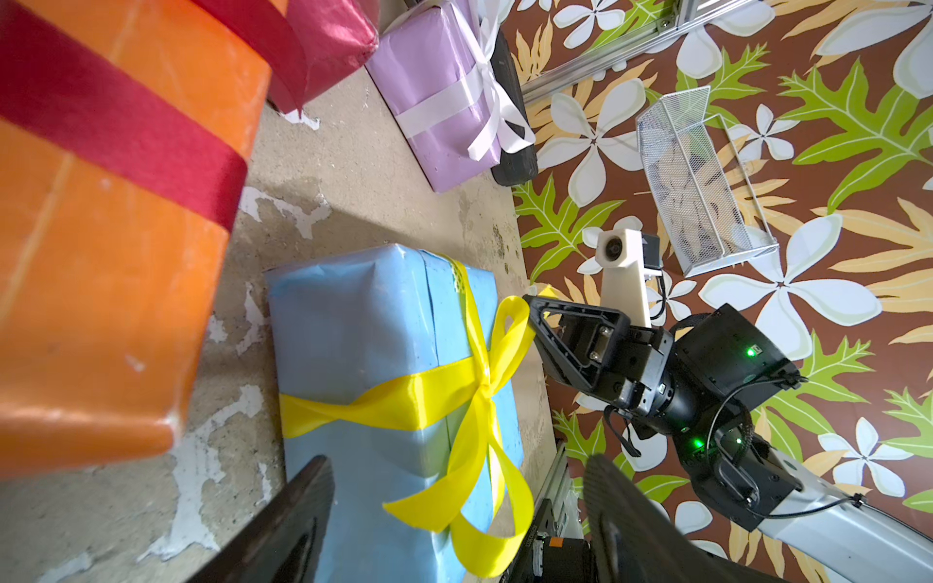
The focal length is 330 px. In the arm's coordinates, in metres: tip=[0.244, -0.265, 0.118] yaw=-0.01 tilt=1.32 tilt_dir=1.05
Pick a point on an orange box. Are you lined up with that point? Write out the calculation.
Orange box: pixel (112, 260)
Going straight down, the gripper lands at: (237, 480)
Error right in the image: about -0.083 m
Error up in the image: about 0.027 m
Image right, in the arm's axes = (cos(yaw), sin(yaw)) = (cos(-0.01), sin(-0.01)) = (1.000, -0.010)
Image up, in the arm's axes = (-sin(yaw), cos(yaw)) = (0.010, 1.000)
Move = error right * image right + error up * image up = -0.083 * (1.000, -0.010) + 0.027 * (0.010, 1.000) = (-0.083, 0.028) m
Goal = tip + move = (0.244, -0.265) + (-0.083, 0.028) = (0.161, -0.237) m
Distance to move = sqrt((-0.083)^2 + 0.028^2) = 0.088 m
Lined up (within 0.02 m)? 0.088 >= 0.02, so no
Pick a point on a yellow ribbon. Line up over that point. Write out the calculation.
Yellow ribbon: pixel (416, 399)
Going straight down, the gripper lands at: (237, 480)
Error right in the image: about 0.011 m
Error up in the image: about 0.025 m
Image right, in the arm's axes = (cos(yaw), sin(yaw)) = (cos(-0.01), sin(-0.01)) = (1.000, -0.010)
Image up, in the arm's axes = (-sin(yaw), cos(yaw)) = (0.010, 1.000)
Move = error right * image right + error up * image up = 0.011 * (1.000, -0.010) + 0.025 * (0.010, 1.000) = (0.011, 0.025) m
Goal = tip + move = (0.244, -0.265) + (0.011, 0.025) = (0.255, -0.240) m
Distance to move = sqrt(0.011^2 + 0.025^2) = 0.027 m
Lined up before moving (within 0.02 m)? 0.027 >= 0.02, so no
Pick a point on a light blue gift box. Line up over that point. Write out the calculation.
Light blue gift box: pixel (367, 317)
Going straight down, the gripper lands at: (237, 480)
Error right in the image: about -0.010 m (as if seen from straight overhead; perspective puts the point's pixel right of the landing spot)
Error up in the image: about 0.053 m
Image right, in the arm's axes = (cos(yaw), sin(yaw)) = (cos(-0.01), sin(-0.01)) = (1.000, -0.010)
Image up, in the arm's axes = (-sin(yaw), cos(yaw)) = (0.010, 1.000)
Move = error right * image right + error up * image up = -0.010 * (1.000, -0.010) + 0.053 * (0.010, 1.000) = (-0.009, 0.053) m
Goal = tip + move = (0.244, -0.265) + (-0.009, 0.053) = (0.235, -0.212) m
Distance to move = sqrt((-0.009)^2 + 0.053^2) = 0.054 m
Lined up before moving (within 0.02 m)? 0.054 >= 0.02, so no
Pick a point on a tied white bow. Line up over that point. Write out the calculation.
Tied white bow: pixel (477, 83)
Going straight down, the gripper lands at: (237, 480)
Error right in the image: about 0.060 m
Error up in the image: about 0.302 m
Image right, in the arm's axes = (cos(yaw), sin(yaw)) = (cos(-0.01), sin(-0.01)) = (1.000, -0.010)
Image up, in the arm's axes = (-sin(yaw), cos(yaw)) = (0.010, 1.000)
Move = error right * image right + error up * image up = 0.060 * (1.000, -0.010) + 0.302 * (0.010, 1.000) = (0.063, 0.301) m
Goal = tip + move = (0.244, -0.265) + (0.063, 0.301) = (0.307, 0.036) m
Distance to move = sqrt(0.063^2 + 0.301^2) = 0.308 m
Lined up before moving (within 0.02 m)? 0.308 >= 0.02, so no
